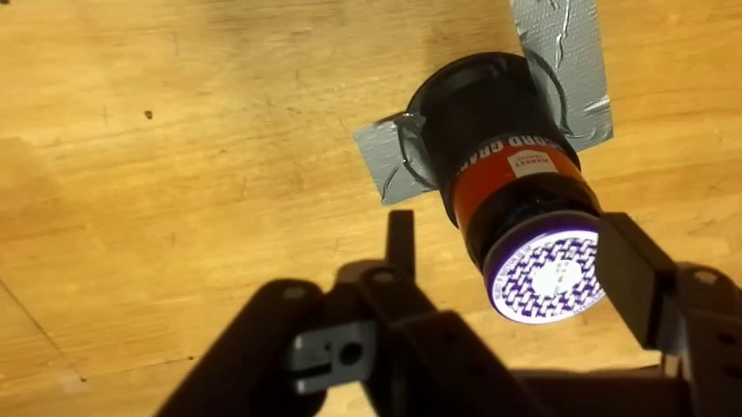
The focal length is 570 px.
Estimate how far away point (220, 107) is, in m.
0.338
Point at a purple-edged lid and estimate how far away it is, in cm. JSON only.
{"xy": [542, 282], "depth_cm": 26.9}
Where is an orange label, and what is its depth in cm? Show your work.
Pixel: (514, 156)
Edge pixels: (452, 196), (561, 150)
Span in the image = √((561 - 452)² + (196 - 150)²) = 118 px
Physical span ≈ 6.2 cm
Distance = focal length · physical span / span in the image = 570 · 6.2 / 118 = 29.9 cm
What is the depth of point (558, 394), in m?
0.091
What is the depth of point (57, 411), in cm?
48.3
